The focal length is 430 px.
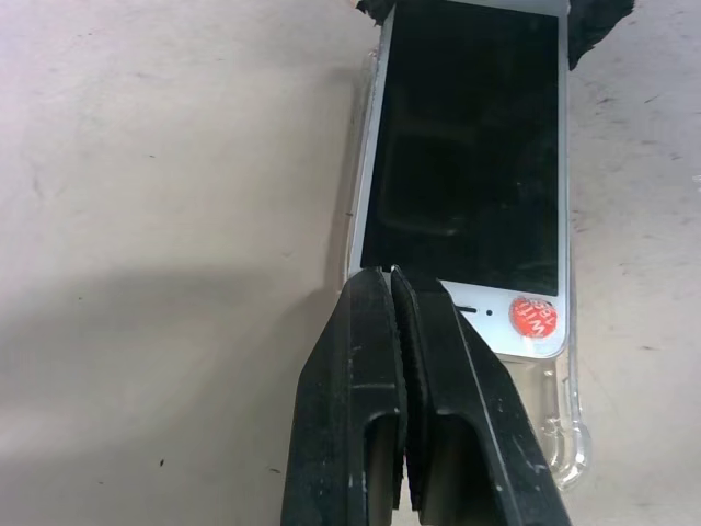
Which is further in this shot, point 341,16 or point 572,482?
point 341,16

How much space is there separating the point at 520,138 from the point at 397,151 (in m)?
0.034

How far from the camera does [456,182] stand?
0.114 m

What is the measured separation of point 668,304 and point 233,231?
0.116 m

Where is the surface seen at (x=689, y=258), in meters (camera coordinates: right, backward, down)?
(0.095, -0.119, -0.002)

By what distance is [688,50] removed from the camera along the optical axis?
0.488ft

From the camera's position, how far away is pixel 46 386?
92 millimetres

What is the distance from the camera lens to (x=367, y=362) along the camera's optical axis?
6.4 cm

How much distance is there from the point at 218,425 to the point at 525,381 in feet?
0.234

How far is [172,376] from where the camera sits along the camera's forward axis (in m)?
0.096

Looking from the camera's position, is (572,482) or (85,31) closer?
(572,482)

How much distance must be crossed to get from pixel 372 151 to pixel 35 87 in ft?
0.327

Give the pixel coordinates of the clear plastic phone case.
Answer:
(569,445)

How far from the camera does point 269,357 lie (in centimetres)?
9.9

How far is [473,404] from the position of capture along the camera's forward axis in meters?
0.058

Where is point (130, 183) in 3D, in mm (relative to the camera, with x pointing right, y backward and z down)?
(-58, -113, -21)

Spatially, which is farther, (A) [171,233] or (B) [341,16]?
(B) [341,16]

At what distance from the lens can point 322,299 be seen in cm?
10.5

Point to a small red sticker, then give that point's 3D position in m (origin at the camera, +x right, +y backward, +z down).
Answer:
(532, 318), at (0.043, -0.101, 0.013)
